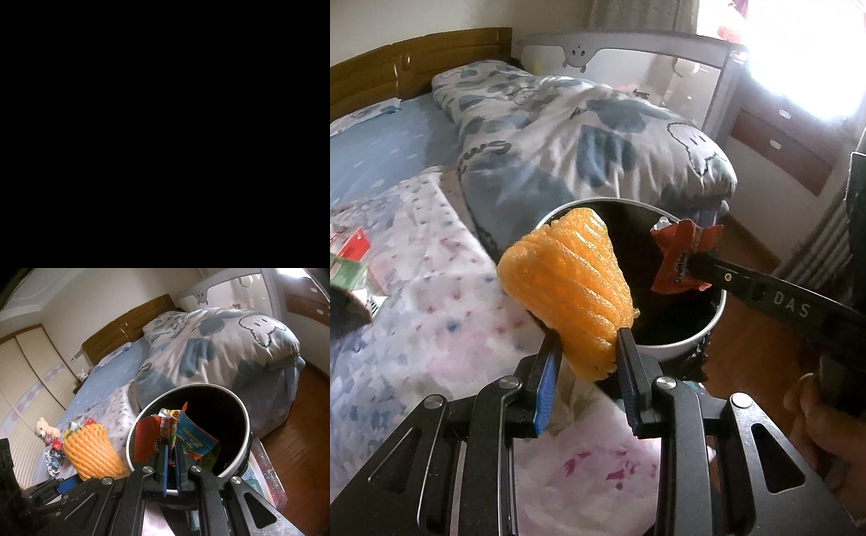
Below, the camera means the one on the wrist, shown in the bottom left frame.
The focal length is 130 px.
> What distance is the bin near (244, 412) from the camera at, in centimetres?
15.4 cm
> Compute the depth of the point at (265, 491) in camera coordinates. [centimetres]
22.7 cm
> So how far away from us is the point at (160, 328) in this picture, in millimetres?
1273 mm
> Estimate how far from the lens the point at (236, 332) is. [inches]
11.3 in
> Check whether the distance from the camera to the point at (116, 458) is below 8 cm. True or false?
false
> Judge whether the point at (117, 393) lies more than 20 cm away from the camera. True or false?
true
